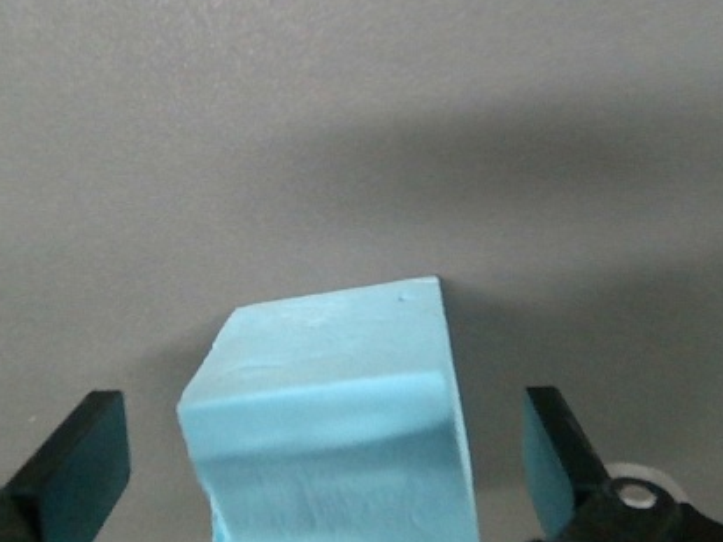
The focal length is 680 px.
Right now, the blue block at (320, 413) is 3.4 cm from the gripper tips.
